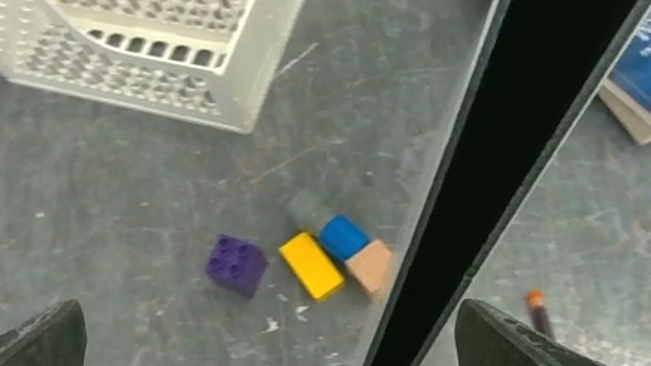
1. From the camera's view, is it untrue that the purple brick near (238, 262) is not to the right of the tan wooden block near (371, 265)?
no
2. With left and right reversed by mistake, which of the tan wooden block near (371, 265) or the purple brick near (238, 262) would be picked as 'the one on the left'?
the tan wooden block
